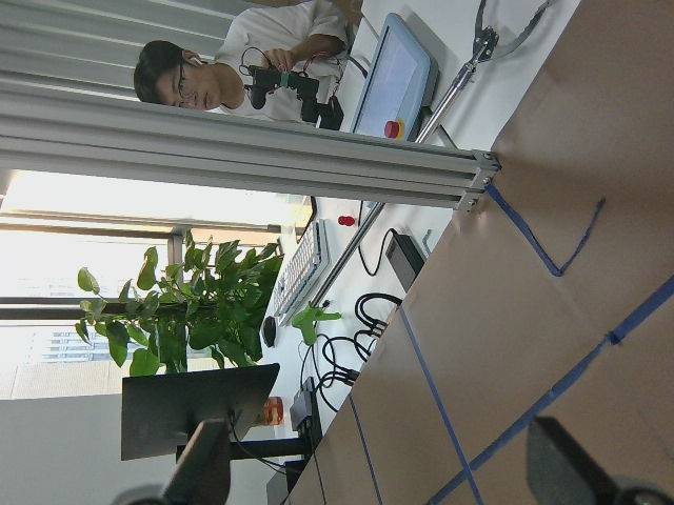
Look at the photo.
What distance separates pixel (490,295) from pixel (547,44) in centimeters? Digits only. 30.3
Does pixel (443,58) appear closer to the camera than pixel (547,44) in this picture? no
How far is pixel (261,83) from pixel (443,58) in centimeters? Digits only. 48.1
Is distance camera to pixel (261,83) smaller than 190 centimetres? yes
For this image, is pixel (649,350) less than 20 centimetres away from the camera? no
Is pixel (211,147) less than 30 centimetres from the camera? no
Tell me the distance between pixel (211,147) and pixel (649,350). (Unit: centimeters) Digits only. 38.1
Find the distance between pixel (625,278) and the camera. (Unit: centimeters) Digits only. 38.5
